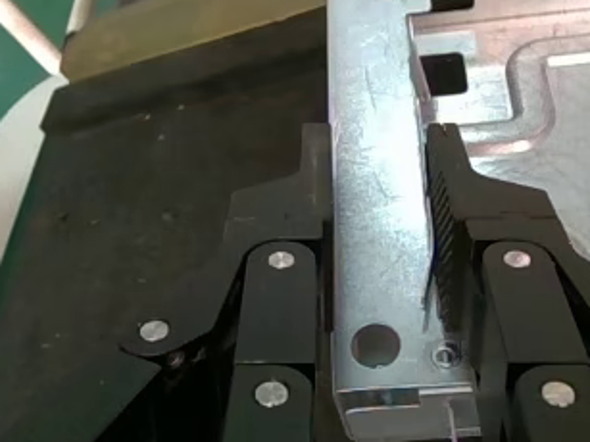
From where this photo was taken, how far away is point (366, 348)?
Point (366, 348) sits about 0.146 metres away.
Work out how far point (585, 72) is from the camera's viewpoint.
Roughly 0.209 metres.
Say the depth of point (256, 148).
Roughly 0.289 metres from the viewpoint.
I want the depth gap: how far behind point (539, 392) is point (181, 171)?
Depth difference is 0.204 metres.
